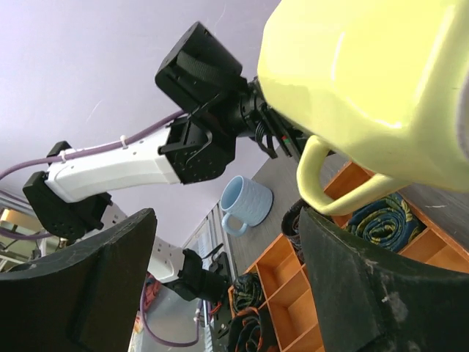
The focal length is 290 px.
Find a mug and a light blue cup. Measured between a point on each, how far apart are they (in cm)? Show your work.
Mug: at (366, 72), depth: about 8.2 cm
Light blue cup: at (245, 204), depth: about 64.1 cm
Gap in the image plane: about 8.8 cm
Depth gap = 64.1 - 8.2 = 55.9 cm
Straight-line distance = sqrt(gap in the image plane^2 + depth gap^2) = sqrt(8.8^2 + 55.9^2) = 56.6 cm
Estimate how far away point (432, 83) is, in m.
0.067
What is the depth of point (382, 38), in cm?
7.8
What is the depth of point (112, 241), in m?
0.097
